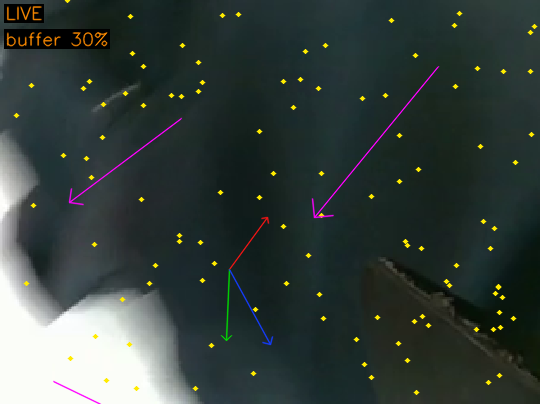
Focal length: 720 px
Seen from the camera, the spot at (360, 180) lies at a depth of 228 millimetres.
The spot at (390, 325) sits 143 millimetres from the camera.
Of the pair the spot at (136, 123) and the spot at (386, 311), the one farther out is the spot at (136, 123).
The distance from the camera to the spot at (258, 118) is 234 millimetres.
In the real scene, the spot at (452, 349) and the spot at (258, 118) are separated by 134 millimetres, point to point.
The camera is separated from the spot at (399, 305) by 139 millimetres.
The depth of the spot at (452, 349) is 113 millimetres.
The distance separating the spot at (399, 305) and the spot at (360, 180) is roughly 93 millimetres.
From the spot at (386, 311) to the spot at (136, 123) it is 129 millimetres.
